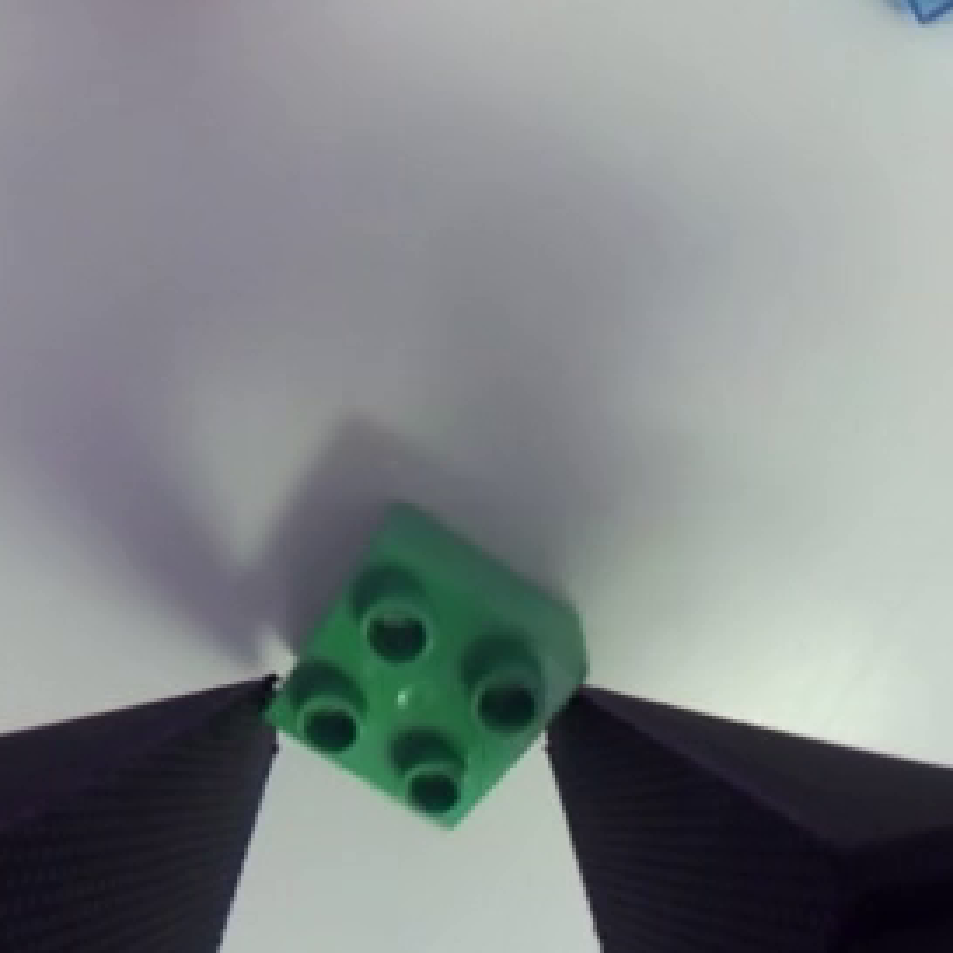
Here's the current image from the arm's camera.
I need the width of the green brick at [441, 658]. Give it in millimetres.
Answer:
around 35 millimetres
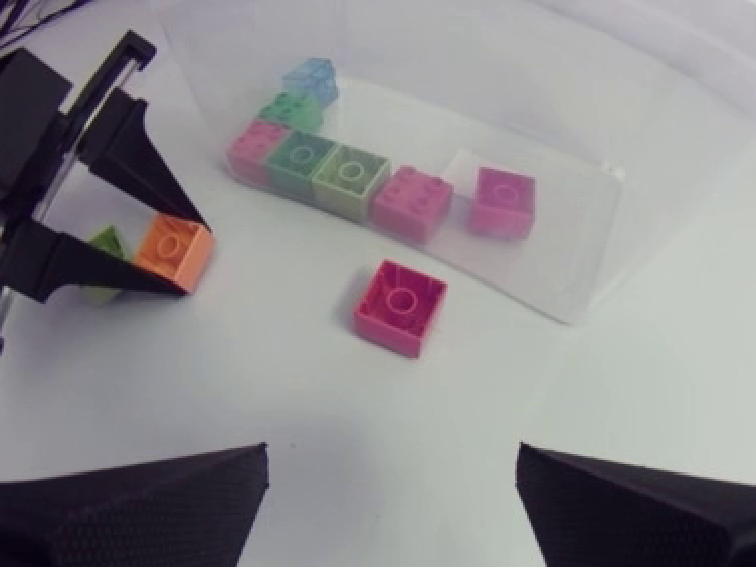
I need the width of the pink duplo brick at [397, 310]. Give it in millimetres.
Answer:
around 33 millimetres
